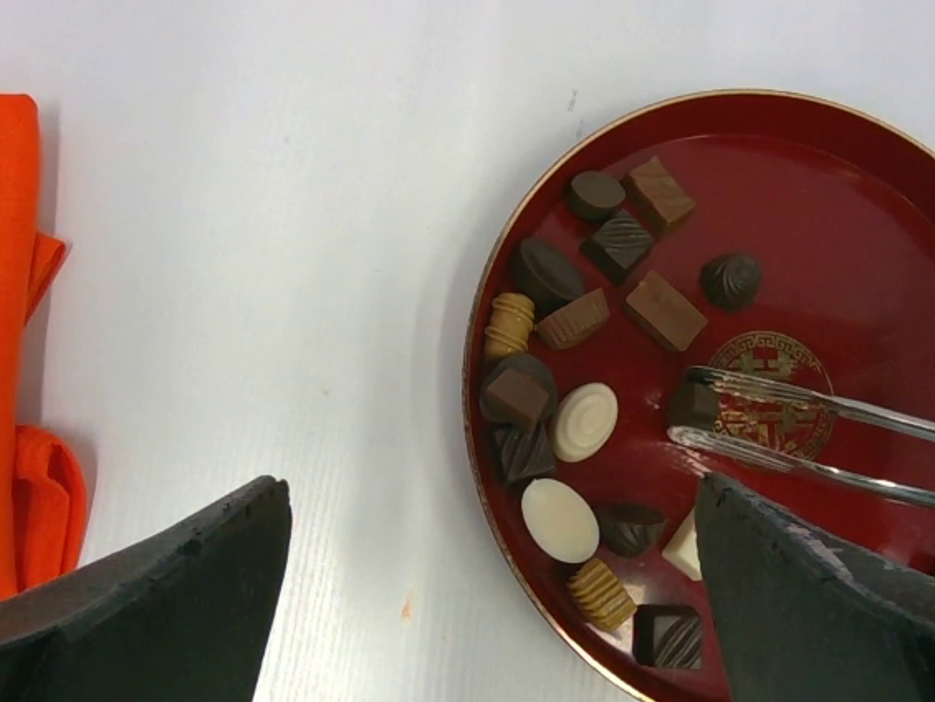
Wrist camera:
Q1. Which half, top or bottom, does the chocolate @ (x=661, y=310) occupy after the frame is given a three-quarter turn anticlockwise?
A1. bottom

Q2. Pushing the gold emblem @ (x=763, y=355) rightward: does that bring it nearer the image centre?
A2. no

